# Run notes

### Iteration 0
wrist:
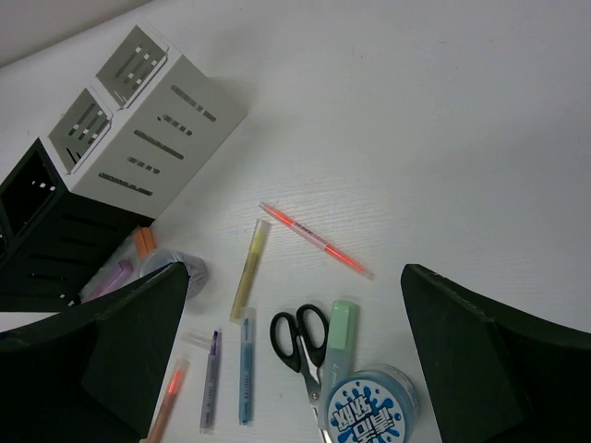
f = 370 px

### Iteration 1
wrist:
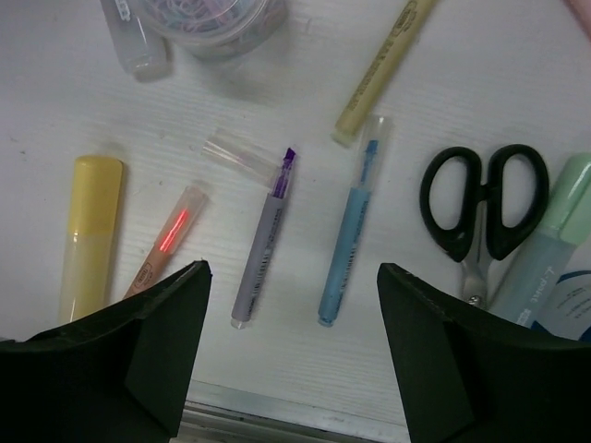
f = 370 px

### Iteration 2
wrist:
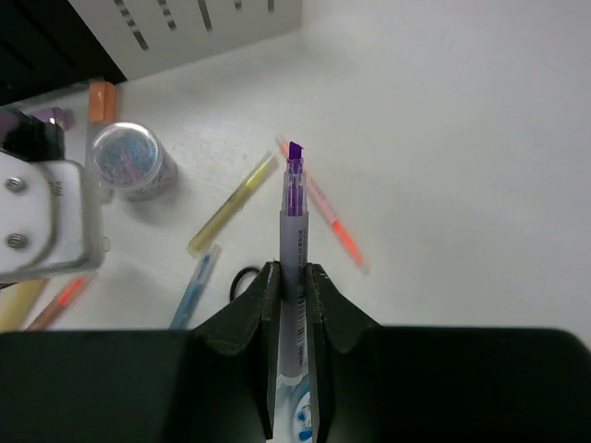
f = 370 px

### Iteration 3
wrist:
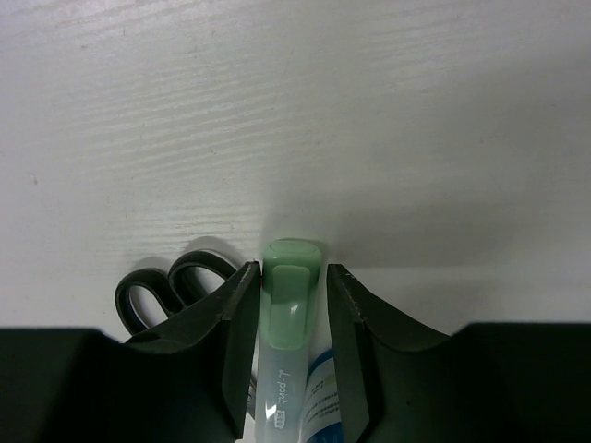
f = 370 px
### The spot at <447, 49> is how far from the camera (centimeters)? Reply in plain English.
From the lens, the spot at <447, 49> is about 11.7 centimetres away.

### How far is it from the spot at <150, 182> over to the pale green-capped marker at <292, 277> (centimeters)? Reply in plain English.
Taking depth into account, the spot at <150, 182> and the pale green-capped marker at <292, 277> are 6.9 centimetres apart.

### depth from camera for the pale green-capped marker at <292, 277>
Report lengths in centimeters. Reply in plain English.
The pale green-capped marker at <292, 277> lies at roughly 14.2 centimetres from the camera.

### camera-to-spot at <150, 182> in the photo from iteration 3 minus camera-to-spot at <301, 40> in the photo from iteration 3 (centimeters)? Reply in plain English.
The depth gap between the spot at <301, 40> in the photo from iteration 3 and the farther spot at <150, 182> in the photo from iteration 3 is 2.7 centimetres.

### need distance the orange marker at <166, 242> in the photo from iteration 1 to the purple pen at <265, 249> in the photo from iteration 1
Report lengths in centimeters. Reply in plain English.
The actual distance between the orange marker at <166, 242> in the photo from iteration 1 and the purple pen at <265, 249> in the photo from iteration 1 is close to 5.5 centimetres.

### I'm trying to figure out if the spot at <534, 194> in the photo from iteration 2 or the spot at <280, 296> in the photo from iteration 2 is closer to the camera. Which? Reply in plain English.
Out of the spot at <534, 194> in the photo from iteration 2 and the spot at <280, 296> in the photo from iteration 2, closest to the camera is the spot at <280, 296> in the photo from iteration 2.

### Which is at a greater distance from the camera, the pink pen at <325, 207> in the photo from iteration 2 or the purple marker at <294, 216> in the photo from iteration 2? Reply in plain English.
Of the pink pen at <325, 207> in the photo from iteration 2 and the purple marker at <294, 216> in the photo from iteration 2, the more distant from the viewpoint is the pink pen.

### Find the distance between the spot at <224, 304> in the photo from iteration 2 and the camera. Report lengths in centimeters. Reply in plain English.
Seen from the camera, the spot at <224, 304> in the photo from iteration 2 lies at a depth of 32.3 centimetres.

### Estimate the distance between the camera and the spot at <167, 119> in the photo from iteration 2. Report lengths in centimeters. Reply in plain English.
Relative to the camera, the spot at <167, 119> in the photo from iteration 2 sits at a depth of 35.8 centimetres.

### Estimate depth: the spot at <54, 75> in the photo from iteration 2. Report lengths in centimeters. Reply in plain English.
Along the camera's viewing axis, the spot at <54, 75> in the photo from iteration 2 is 32.7 centimetres out.

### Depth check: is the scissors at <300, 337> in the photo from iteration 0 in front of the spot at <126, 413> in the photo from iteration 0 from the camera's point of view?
Nope.

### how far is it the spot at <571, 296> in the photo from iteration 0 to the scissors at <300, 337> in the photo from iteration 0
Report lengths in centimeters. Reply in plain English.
From the spot at <571, 296> in the photo from iteration 0 to the scissors at <300, 337> in the photo from iteration 0 it is 23.6 centimetres.

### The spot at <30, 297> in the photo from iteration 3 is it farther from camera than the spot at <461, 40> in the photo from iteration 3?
Yep.

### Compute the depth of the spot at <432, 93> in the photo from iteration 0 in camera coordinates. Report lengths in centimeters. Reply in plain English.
Relative to the camera, the spot at <432, 93> in the photo from iteration 0 sits at a depth of 37.7 centimetres.

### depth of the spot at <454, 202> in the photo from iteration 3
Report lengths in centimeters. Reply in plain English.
The z-distance from the camera to the spot at <454, 202> in the photo from iteration 3 is 13.8 centimetres.

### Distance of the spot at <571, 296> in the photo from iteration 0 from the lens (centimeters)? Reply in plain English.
From the lens, the spot at <571, 296> in the photo from iteration 0 is about 28.9 centimetres away.

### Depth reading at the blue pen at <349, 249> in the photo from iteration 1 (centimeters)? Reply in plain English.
The z-distance from the camera to the blue pen at <349, 249> in the photo from iteration 1 is 19.5 centimetres.

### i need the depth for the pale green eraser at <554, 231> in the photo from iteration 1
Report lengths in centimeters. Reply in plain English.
The depth of the pale green eraser at <554, 231> in the photo from iteration 1 is 18.1 centimetres.

